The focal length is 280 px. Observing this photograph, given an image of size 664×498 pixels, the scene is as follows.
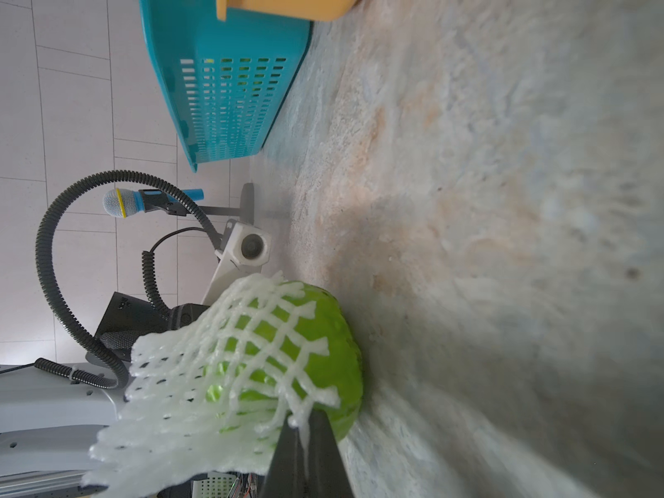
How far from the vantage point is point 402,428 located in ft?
0.340

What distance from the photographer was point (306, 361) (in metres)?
0.104

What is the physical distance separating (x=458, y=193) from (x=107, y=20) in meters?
0.835

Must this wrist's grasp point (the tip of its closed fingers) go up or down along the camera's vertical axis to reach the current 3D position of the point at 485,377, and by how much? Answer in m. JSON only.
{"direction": "up", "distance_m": 0.025}

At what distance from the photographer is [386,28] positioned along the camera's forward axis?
0.119 m

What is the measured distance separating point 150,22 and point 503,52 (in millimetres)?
177

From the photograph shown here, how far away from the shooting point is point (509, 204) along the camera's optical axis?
0.230ft

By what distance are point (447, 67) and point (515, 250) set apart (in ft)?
0.181

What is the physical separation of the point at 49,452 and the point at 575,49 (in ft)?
1.665

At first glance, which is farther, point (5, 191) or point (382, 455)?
point (5, 191)

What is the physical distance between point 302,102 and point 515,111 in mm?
197

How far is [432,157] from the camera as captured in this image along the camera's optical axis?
0.307 feet

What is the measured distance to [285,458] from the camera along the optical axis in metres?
0.067

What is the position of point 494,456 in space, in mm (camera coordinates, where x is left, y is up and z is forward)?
(-40, -48, 71)

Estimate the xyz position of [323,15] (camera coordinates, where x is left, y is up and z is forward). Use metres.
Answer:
(0.005, 0.103, 0.138)

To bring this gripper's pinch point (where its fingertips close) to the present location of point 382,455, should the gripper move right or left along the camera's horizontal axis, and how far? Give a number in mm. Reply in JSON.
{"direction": "right", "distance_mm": 29}

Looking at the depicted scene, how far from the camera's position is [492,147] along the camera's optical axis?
0.245 ft

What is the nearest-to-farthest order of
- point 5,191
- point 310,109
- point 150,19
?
point 150,19 < point 310,109 < point 5,191

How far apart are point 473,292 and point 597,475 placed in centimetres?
3.8

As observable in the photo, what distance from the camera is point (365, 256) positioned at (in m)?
0.132

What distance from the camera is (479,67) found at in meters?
0.079

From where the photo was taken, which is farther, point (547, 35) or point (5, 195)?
point (5, 195)

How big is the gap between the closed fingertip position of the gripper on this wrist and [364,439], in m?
0.052

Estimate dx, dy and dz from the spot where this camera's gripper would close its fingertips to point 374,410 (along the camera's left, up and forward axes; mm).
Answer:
(-27, -11, 30)

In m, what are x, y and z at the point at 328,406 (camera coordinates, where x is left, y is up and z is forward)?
(0.002, -0.052, 0.097)

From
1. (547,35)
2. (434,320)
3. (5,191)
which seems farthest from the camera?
(5,191)
